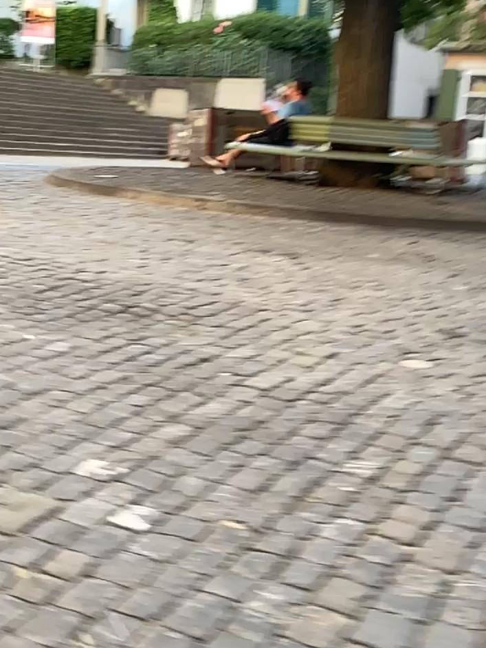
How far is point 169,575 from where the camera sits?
271 centimetres

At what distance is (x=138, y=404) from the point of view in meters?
3.97

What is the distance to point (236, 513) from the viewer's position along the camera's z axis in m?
3.13

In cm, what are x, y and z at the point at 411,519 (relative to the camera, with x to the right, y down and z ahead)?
(48, 56, 323)

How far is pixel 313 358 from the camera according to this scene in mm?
4820

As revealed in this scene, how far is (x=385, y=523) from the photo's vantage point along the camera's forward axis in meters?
3.17

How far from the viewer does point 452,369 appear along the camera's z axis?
4866mm

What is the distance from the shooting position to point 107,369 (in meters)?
4.34

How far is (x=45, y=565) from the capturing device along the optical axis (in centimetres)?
267

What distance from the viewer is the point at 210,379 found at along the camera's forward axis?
438 centimetres
